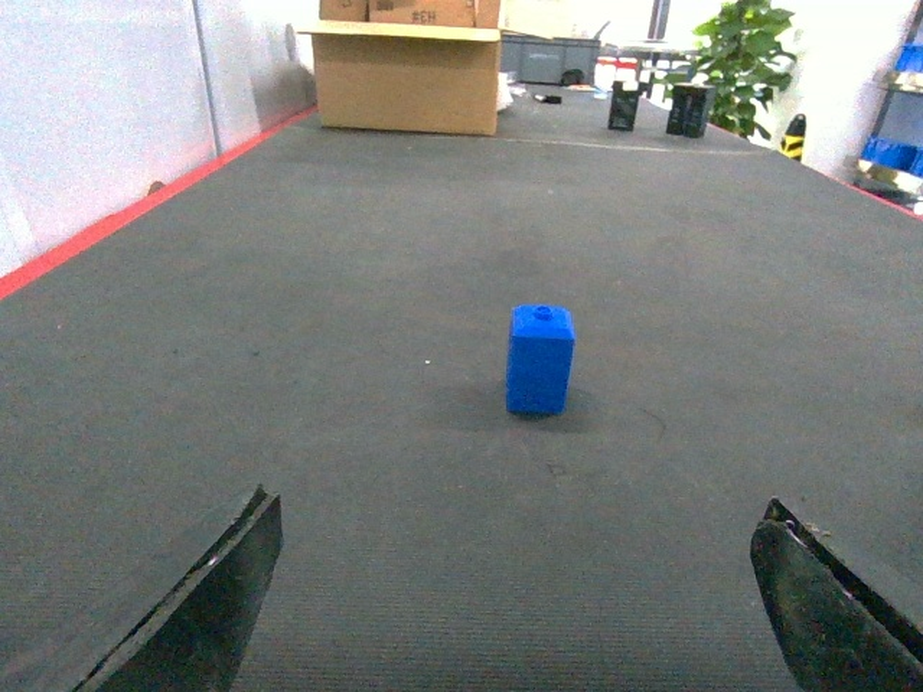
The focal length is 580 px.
### Quick question, how long is the blue crate at pixel x=542, y=338? Answer in a sentence.
I'd put the blue crate at pixel x=542, y=338 at 3.2 inches.

### How wide is the blue crate at pixel x=542, y=338, for grasping purposes? Tell me briefly.
Around 1.8 inches, I'd say.

### Along the viewing direction, how far away is the blue crate at pixel x=542, y=338? Tell me briefly.
Roughly 16.4 inches.

